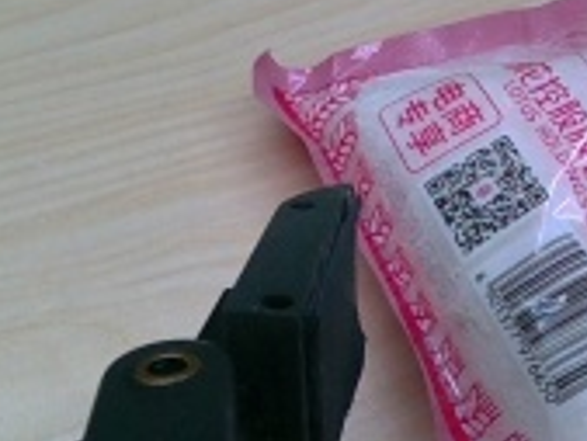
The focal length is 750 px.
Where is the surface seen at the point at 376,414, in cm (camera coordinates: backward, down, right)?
(-16.0, 4.2, 1.8)

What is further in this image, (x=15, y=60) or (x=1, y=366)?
(x=15, y=60)

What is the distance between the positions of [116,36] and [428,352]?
5.78 inches

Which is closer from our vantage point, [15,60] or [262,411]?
[262,411]

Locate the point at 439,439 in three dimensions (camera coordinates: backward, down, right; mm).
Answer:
(-144, 43, 29)

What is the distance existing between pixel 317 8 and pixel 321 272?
179mm

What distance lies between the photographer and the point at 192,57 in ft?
0.78

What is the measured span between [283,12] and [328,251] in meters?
0.17

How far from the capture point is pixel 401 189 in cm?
16.8

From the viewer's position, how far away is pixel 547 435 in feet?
0.42

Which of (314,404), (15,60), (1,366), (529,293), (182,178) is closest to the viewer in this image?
(314,404)

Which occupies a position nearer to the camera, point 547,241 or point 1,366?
point 547,241

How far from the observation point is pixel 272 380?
8.0 centimetres

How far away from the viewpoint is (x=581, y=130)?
15.2 centimetres

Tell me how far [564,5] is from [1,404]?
17.0cm

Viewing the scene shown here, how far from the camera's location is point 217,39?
24.1 cm

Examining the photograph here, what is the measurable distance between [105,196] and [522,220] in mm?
108

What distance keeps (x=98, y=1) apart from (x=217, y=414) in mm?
211

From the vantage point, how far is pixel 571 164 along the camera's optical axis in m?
0.15

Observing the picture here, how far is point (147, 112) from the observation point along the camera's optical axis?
0.22 meters

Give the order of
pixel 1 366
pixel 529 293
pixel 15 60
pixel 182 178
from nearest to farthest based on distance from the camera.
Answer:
pixel 529 293, pixel 1 366, pixel 182 178, pixel 15 60

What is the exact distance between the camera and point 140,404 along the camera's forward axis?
7.2 cm

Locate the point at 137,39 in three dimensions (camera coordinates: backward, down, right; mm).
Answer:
(-242, -54, -45)
